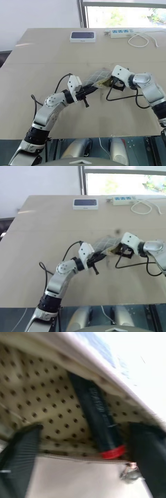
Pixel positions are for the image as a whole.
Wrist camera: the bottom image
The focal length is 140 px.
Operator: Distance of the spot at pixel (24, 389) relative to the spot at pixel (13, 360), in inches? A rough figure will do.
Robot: 1 inch
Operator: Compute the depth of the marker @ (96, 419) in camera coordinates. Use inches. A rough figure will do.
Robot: 4 inches
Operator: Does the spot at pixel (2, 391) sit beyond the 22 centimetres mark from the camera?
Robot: No
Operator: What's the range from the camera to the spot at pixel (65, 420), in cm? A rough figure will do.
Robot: 11 centimetres
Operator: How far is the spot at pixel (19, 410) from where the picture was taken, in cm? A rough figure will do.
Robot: 10 centimetres
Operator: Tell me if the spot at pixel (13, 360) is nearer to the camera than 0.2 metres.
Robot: Yes
